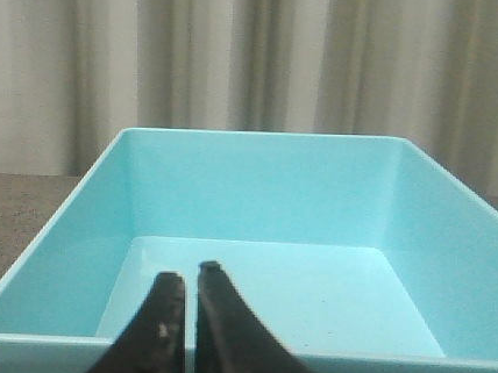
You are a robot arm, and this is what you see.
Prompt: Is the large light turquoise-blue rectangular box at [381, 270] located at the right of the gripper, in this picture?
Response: yes

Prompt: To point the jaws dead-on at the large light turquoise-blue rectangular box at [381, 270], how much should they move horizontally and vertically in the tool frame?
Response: right: 15.5 centimeters and down: 15.5 centimeters

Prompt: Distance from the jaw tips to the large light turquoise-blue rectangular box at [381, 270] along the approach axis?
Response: about 29.8 centimeters

